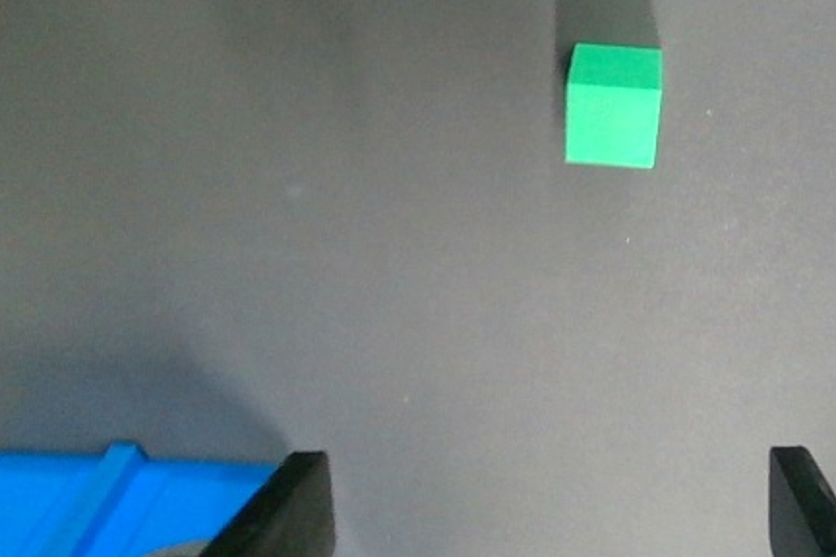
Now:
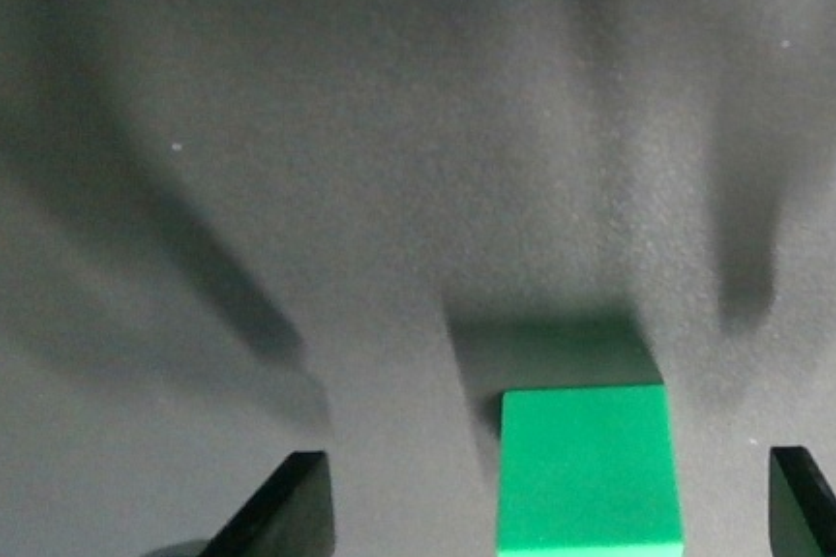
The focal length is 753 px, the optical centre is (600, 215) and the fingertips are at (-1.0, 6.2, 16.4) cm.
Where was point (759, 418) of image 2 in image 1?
[717, 83]
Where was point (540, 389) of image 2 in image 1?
[595, 43]
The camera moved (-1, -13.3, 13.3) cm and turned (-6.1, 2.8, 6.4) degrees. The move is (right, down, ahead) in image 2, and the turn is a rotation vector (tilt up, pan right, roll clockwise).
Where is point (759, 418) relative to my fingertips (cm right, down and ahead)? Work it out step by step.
Same point in image 1: (717, 83)
Lens distortion: small
Without the rotation = (717, 83) rotated by (6.1, -2.8, -6.4) degrees = (662, -11)
Parallax in y = -11 − 418 = -429 px
Pixels from centre = -11 − 215 = -226 px
Depth = (focal length × move down − pixels from centre × move ahead) ÷ parallax = (753 × (-13.3) − (-226) × 13.3) ÷ (-429) = (-10014.9 − (-3005.8)) ÷ (-429) = -7009.1 ÷ (-429) = 16.3 cm
Right of the camera = (x − centre x) × depth ÷ focal length = (759 − 600) × 16.3 ÷ 753 = 3.4 cm
Down from the camera = (y − centre y) × depth ÷ focal length = (418 − 215) × 16.3 ÷ 753 = 4.4 cm
Offset = (right, down, depth) − fingertips = (3.4, 4.4, 16.3) − (-1.0, 6.2, 16.4) = (4.4, -1.8, -0.1) cm
Between the fingers? maybe
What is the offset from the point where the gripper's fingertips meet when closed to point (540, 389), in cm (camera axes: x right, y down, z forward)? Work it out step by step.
Same point in image 1: (595, 43)
Lens distortion: small
Without the rotation = (595, 43) rotated by (6.1, -2.8, -6.4) degrees = (533, -40)
Parallax in y = -40 − 389 = -429 px
Pixels from centre = -40 − 215 = -255 px
Depth = (focal length × move down − pixels from centre × move ahead) ÷ parallax = (753 × (-13.3) − (-255) × 13.3) ÷ (-429) = (-10014.9 − (-3391.5)) ÷ (-429) = -6623.4 ÷ (-429) = 15.4 cm
Right of the camera = (x − centre x) × depth ÷ focal length = (540 − 600) × 15.4 ÷ 753 = -1.2 cm
Down from the camera = (y − centre y) × depth ÷ focal length = (389 − 215) × 15.4 ÷ 753 = 3.6 cm
Offset = (right, down, depth) − fingertips = (-1.2, 3.6, 15.4) − (-1.0, 6.2, 16.4) = (-0.2, -2.6, -1.0) cm
Between the fingers? no
